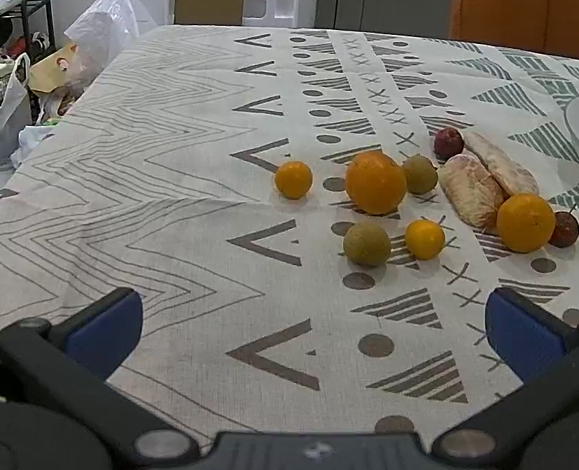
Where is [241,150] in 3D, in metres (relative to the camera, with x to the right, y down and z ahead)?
(-0.036, -0.063, 0.387)

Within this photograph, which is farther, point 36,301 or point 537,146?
point 537,146

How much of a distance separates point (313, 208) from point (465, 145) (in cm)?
14.4

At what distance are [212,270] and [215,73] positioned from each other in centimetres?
27.7

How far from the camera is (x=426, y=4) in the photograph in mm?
1722

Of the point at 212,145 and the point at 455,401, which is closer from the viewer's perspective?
the point at 455,401

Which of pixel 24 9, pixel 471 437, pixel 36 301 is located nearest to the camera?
pixel 471 437

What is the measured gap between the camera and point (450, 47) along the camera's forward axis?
0.60m

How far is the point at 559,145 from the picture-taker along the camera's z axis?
1.410 ft

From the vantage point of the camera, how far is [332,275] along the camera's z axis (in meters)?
0.30

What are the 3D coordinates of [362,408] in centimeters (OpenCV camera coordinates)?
(3.3, 8.3, 23.6)

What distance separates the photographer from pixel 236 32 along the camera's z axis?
1.958 ft

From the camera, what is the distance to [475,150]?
38.5 cm

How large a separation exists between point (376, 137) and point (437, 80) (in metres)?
0.16

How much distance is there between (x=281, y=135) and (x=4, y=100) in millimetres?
1453

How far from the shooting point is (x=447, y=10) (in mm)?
1732

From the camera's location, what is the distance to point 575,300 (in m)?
0.29

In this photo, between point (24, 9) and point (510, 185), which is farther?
point (24, 9)

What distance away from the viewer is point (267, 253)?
0.31 meters

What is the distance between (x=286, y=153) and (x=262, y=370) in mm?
186

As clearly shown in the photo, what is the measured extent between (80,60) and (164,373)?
5.431ft

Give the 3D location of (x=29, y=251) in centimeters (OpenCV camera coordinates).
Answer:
(-16.1, 1.4, 29.4)

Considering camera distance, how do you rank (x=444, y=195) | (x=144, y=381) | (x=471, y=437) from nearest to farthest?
(x=471, y=437), (x=144, y=381), (x=444, y=195)
